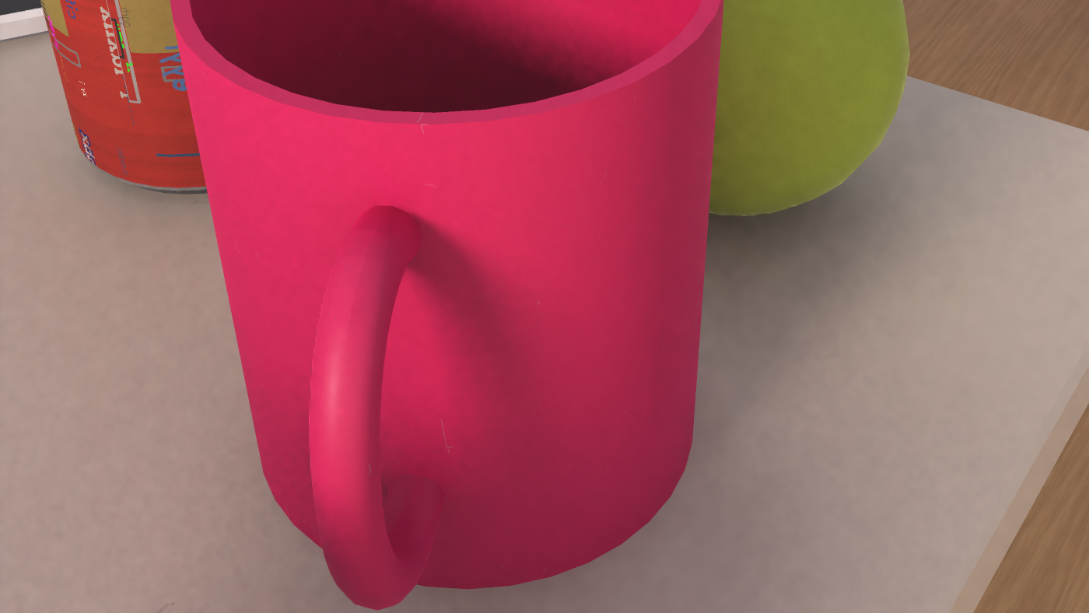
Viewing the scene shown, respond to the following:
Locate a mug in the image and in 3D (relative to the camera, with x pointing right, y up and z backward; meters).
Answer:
(495, 284), at (-0.008, 0.003, -0.231)

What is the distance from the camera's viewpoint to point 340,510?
211mm

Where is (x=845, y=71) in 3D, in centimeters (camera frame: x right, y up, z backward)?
(6.4, 5.0, -31.9)

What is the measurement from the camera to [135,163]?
36.4cm

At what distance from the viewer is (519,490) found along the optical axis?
0.860 feet

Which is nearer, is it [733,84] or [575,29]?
[575,29]

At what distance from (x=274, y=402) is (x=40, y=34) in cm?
21.4

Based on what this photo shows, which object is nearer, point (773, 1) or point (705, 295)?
point (773, 1)

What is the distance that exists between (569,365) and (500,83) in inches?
3.27

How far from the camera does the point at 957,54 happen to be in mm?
1767

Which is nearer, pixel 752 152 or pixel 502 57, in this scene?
pixel 502 57

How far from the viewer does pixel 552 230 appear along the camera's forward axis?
0.23m

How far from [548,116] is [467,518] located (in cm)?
8.4

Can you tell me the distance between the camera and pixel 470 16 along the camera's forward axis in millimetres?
298

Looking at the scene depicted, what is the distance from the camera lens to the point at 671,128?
0.23 m

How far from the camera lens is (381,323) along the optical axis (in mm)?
207

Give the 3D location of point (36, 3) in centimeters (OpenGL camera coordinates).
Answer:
(-14.6, 8.7, -43.0)

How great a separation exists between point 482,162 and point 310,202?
29mm
